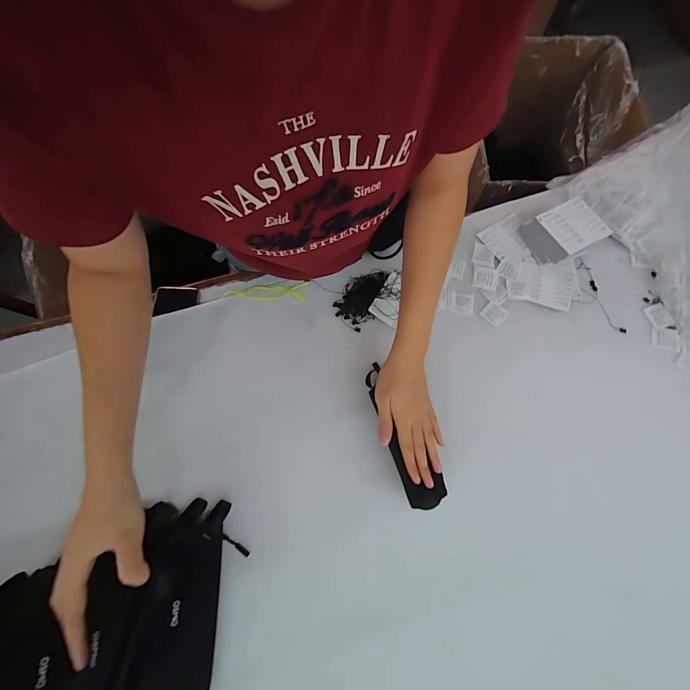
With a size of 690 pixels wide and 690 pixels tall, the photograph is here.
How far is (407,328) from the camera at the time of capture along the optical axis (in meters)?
0.428

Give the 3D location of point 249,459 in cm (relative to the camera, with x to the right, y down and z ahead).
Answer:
(-16.3, 19.4, 55.6)

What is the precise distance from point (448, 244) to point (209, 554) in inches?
20.61

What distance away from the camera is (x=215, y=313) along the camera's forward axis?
57.2cm

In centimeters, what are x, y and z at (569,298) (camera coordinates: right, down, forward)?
(39.8, -8.3, 58.2)

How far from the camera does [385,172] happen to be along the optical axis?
28.3cm

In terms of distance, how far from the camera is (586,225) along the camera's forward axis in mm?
570

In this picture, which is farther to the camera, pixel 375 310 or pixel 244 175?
pixel 375 310

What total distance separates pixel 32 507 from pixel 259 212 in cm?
60.2

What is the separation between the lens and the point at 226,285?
605 mm

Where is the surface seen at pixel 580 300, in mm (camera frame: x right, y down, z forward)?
(416, -78, 579)

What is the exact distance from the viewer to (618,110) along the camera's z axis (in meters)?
1.011

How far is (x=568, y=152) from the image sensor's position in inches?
45.20

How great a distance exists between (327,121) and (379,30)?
0.060 m

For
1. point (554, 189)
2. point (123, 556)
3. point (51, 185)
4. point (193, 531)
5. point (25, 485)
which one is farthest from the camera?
point (554, 189)

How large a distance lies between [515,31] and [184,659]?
70.3 centimetres

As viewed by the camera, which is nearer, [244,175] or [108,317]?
[244,175]

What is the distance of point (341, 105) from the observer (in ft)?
0.756

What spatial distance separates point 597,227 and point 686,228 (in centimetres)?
14.8

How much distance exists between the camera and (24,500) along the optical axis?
50.5cm

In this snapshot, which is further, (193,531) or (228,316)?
(228,316)

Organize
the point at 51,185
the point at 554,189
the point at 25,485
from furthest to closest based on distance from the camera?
the point at 554,189
the point at 25,485
the point at 51,185

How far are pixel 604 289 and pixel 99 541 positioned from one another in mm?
802
